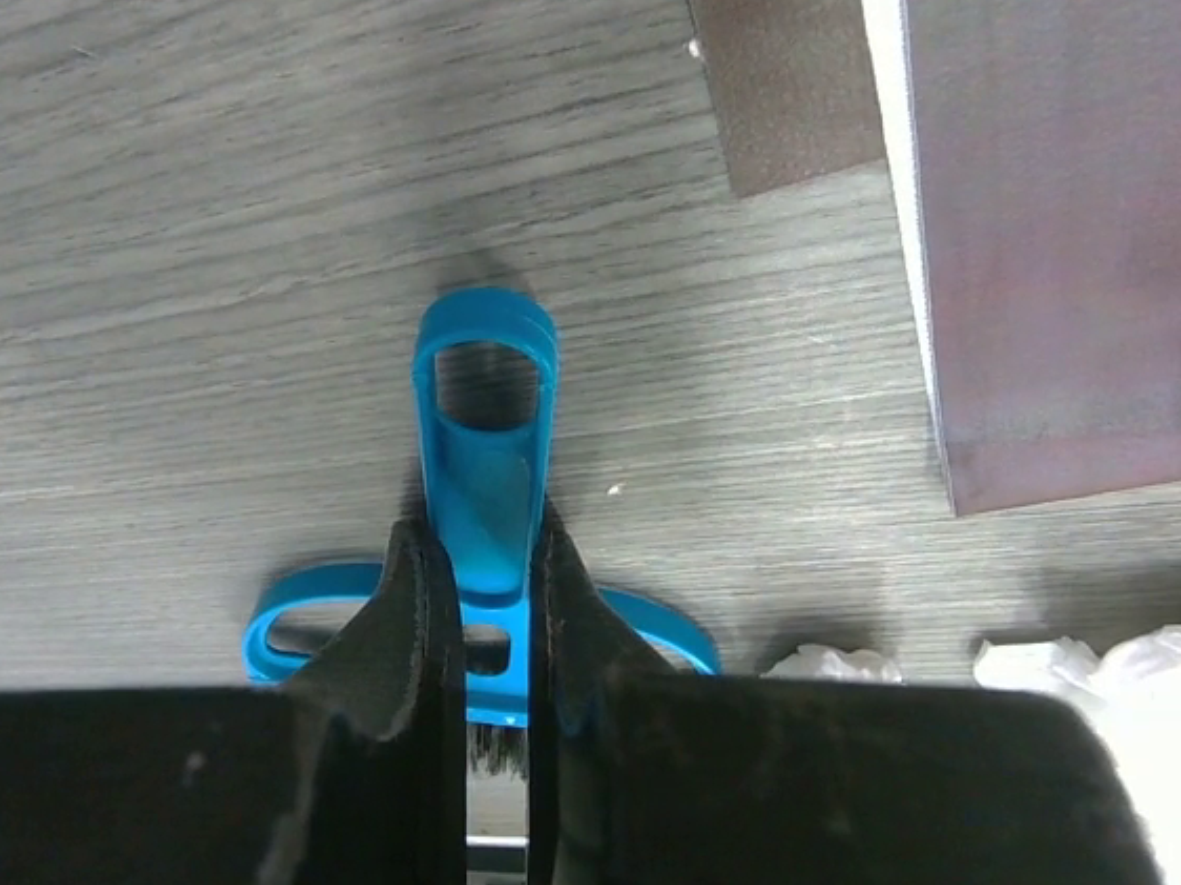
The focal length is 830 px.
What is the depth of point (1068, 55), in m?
0.076
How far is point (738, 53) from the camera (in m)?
0.079
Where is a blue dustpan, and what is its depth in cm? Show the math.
Pixel: (484, 480)
Edge pixels: (428, 500), (543, 511)
Apparent size = √((543 − 428)² + (511 − 500)²) = 116 px
True size ≈ 1.8 cm
Depth = focal length × true size / apparent size = 830 × 1.8 / 116 = 12.9 cm
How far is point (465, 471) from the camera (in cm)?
12.3
